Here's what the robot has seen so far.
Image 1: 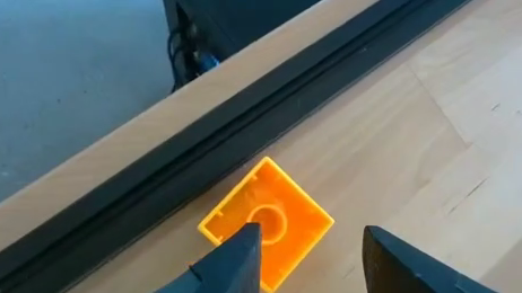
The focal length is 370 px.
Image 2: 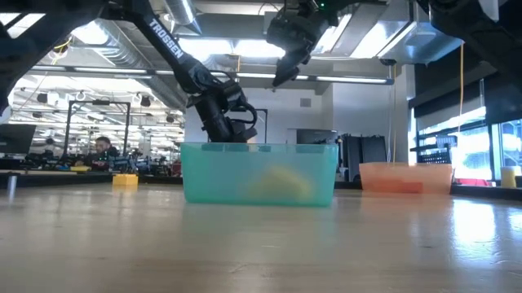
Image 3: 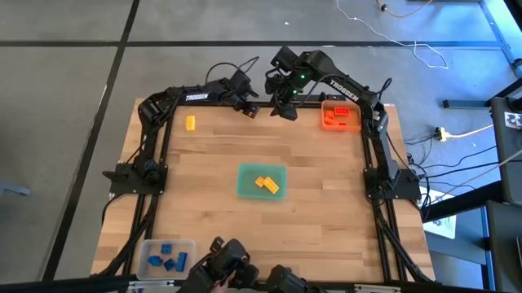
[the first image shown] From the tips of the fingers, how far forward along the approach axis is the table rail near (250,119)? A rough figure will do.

3 centimetres

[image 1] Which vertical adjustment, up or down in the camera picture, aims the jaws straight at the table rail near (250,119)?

Up

